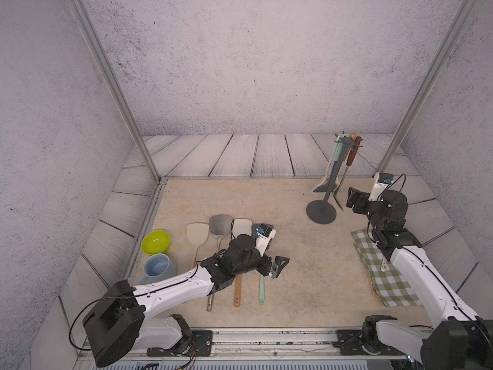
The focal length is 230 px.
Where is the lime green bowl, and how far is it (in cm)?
(155, 241), 97.8 cm
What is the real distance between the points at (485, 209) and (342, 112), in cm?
59.0
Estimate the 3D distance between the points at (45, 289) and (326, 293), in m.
0.852
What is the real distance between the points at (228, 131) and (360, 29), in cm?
61.4
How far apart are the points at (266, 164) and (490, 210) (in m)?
0.847
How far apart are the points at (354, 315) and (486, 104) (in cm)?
76.4
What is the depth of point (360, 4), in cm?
72.4
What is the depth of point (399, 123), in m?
1.031
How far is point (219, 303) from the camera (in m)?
0.834
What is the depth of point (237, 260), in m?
0.619
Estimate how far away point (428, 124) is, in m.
0.911
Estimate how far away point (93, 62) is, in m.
0.804
